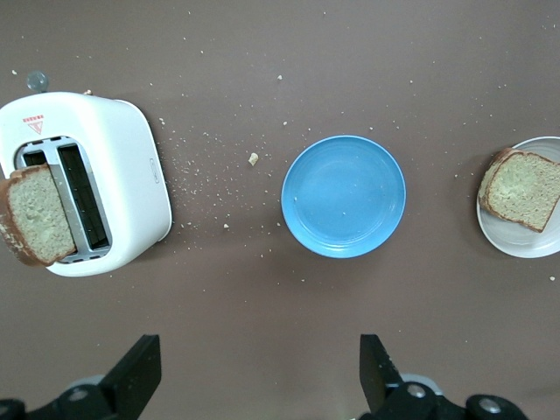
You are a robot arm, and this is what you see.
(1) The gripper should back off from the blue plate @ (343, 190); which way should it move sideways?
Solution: Left
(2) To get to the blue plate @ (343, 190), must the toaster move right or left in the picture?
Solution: Right
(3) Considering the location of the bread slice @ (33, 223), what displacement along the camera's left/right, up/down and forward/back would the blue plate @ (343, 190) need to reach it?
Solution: 36.5 centimeters left, 4.9 centimeters down and 19.4 centimeters back
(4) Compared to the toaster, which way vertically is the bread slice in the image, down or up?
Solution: Down
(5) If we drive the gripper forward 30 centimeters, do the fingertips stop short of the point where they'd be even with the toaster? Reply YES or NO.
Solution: NO
